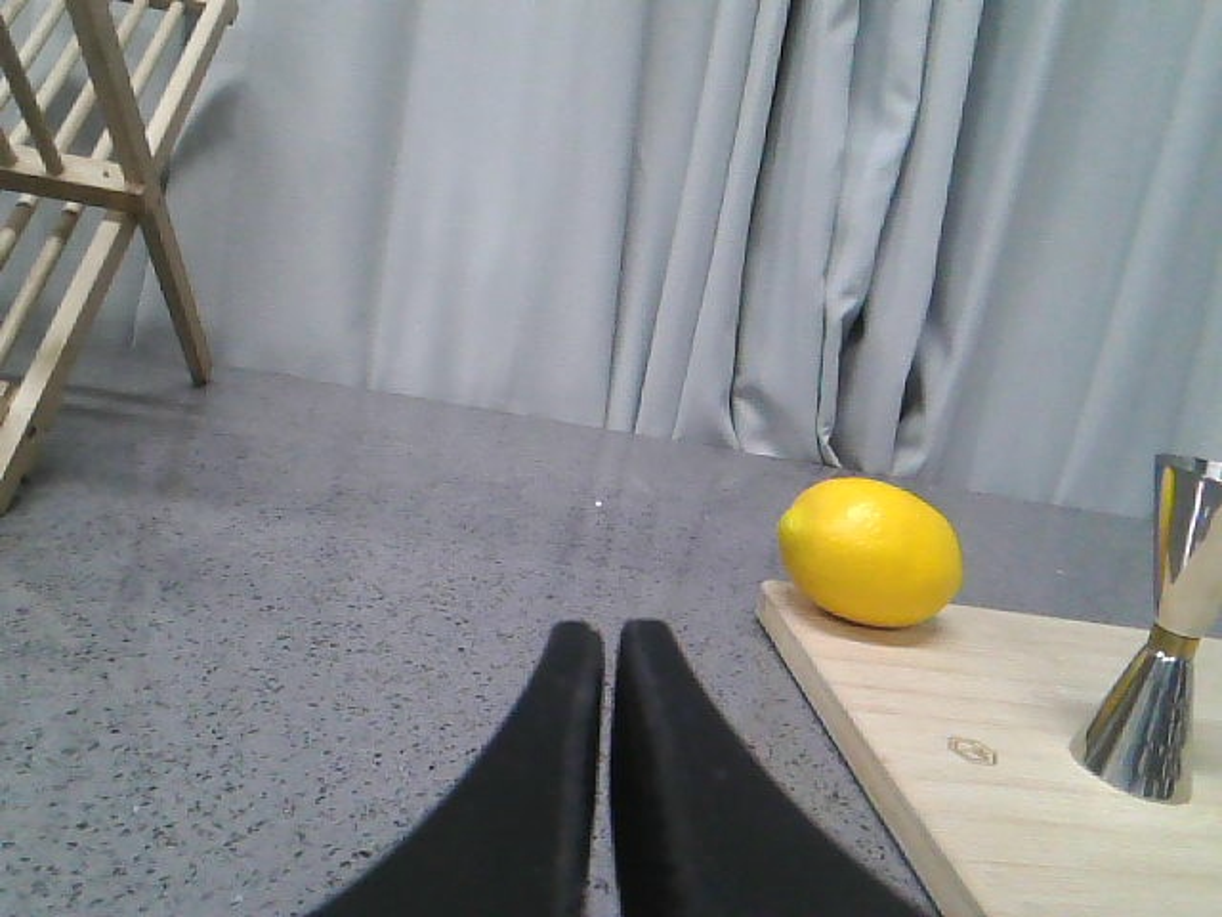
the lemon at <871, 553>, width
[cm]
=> I'd put it at 8.5 cm.
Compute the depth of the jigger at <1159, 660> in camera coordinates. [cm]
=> It's about 33.6 cm away.
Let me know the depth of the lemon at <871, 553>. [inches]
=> Somewhere near 15.6 in.
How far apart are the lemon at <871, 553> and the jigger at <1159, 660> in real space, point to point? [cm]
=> Straight line: 10.8 cm.
